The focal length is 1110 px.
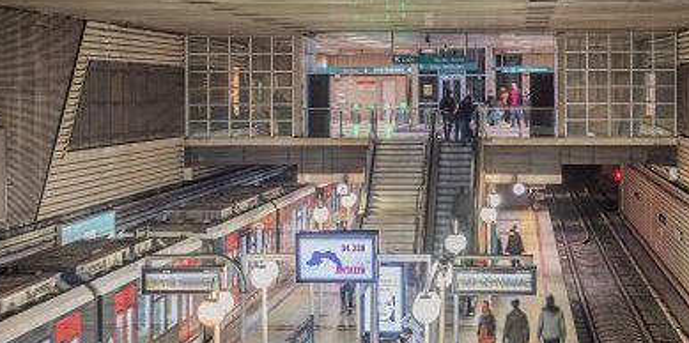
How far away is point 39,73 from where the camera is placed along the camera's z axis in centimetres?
1863

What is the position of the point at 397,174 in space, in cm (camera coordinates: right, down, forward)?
(127, 6, 2648)

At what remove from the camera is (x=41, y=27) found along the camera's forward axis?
18.6m

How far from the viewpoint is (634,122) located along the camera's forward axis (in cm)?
2679

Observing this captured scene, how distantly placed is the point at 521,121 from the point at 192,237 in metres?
12.3

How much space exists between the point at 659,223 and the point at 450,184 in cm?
804

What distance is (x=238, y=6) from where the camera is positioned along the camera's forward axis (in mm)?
18298

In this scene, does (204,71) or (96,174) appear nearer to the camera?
(96,174)

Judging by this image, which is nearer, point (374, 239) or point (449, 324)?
point (374, 239)

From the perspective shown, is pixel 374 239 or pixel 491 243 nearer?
pixel 374 239

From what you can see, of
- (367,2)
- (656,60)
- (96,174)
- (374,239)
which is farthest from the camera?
(656,60)

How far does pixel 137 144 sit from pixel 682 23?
11712 millimetres

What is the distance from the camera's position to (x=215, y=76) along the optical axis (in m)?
28.0

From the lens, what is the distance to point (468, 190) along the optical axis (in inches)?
983

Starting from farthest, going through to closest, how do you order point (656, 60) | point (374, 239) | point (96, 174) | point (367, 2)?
point (656, 60) → point (96, 174) → point (367, 2) → point (374, 239)

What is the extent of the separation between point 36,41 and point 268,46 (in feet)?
35.6

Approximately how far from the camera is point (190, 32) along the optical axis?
1030 inches

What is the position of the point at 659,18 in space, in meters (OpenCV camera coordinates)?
(6.12, -2.97, 21.27)

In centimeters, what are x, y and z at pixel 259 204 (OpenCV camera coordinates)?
(-172, 66, 2278)

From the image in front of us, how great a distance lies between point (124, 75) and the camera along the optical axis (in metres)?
23.0

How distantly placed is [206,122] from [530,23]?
852cm

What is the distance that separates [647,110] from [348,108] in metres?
7.49

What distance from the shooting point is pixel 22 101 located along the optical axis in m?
17.9
